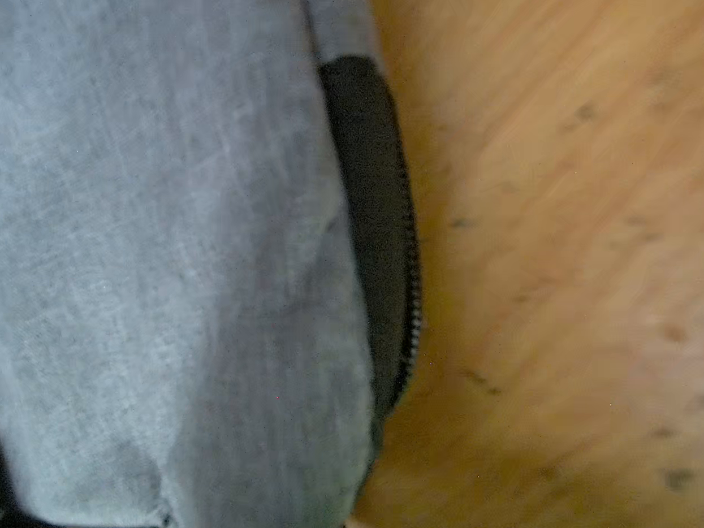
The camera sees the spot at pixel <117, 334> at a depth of 78 mm.
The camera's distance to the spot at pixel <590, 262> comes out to 71 mm.
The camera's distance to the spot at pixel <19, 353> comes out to 91 mm.
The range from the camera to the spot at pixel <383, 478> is 89 mm.
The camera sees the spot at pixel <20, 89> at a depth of 74 mm.
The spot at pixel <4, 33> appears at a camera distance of 73 mm.
